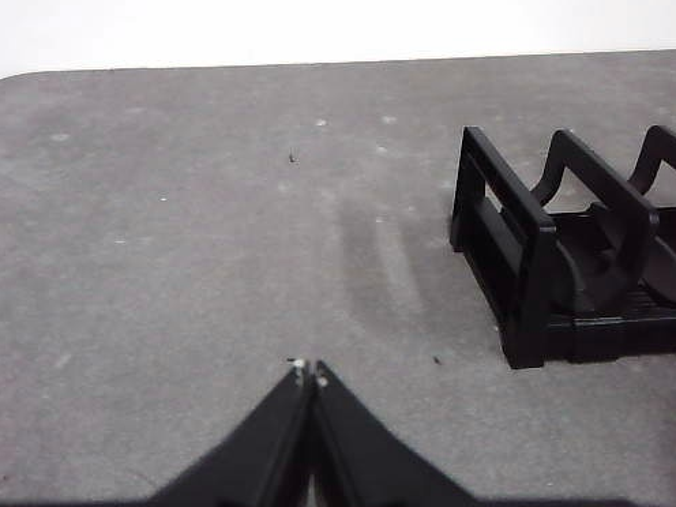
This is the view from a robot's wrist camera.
<question>is the spot at (530, 483) nearer to camera compared to the spot at (67, 150)</question>
<answer>Yes.</answer>
<question>Nearer to camera: the spot at (489, 297), or the spot at (652, 94)? Reply in plain English.</question>
<answer>The spot at (489, 297), it seems.</answer>
<question>Could you tell me how far apart the spot at (652, 94) and the spot at (619, 94) really are? Reply in plain English.</question>
<answer>Close to 1.3 inches.</answer>
